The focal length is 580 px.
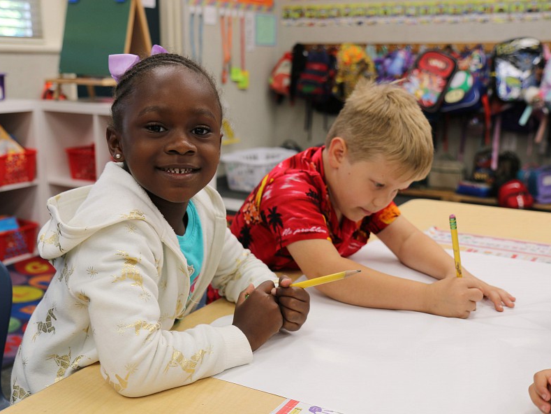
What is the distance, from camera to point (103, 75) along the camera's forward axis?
277 centimetres

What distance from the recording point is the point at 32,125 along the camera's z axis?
2.81 metres

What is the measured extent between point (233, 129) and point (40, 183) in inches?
64.9

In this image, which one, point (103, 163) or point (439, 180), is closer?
point (103, 163)

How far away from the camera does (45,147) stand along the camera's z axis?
9.39 feet

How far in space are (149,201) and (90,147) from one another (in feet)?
7.40

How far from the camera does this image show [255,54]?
438 centimetres

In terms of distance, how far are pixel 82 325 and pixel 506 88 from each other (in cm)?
329

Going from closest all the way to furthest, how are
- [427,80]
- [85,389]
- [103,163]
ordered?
[85,389]
[103,163]
[427,80]

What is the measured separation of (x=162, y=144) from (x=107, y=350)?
276 mm

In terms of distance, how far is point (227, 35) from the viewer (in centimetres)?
407

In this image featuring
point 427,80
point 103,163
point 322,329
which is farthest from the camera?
point 427,80

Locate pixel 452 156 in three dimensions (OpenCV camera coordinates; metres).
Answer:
(1.25, -0.36, 4.07)

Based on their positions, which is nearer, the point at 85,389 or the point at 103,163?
the point at 85,389

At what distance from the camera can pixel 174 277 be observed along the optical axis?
2.82 ft

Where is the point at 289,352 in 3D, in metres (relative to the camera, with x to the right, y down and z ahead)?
(0.02, 0.21, 0.82)

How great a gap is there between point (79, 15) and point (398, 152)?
7.57 feet

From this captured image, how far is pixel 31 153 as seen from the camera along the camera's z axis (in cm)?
281

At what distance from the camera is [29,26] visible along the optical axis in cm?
309

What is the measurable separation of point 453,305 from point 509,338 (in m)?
0.11

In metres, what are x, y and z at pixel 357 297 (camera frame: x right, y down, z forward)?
(0.14, 0.16, 1.01)

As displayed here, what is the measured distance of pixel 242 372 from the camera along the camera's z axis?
0.77 m

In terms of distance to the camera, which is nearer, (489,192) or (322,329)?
(322,329)
